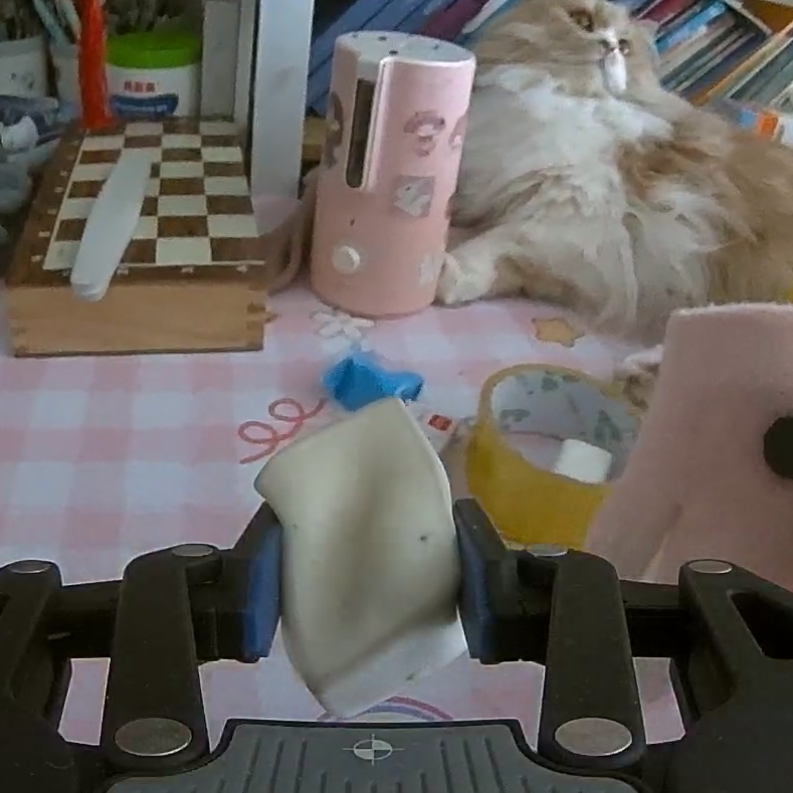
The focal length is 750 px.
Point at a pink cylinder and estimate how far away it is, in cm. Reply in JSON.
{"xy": [398, 97], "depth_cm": 39.1}
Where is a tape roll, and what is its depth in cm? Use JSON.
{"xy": [532, 406], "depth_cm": 37.6}
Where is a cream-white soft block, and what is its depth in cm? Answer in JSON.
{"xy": [359, 492], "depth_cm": 13.3}
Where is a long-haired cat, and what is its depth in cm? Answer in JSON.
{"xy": [610, 197], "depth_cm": 49.5}
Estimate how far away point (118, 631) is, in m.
0.076
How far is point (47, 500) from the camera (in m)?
0.308
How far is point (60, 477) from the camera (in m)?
0.321
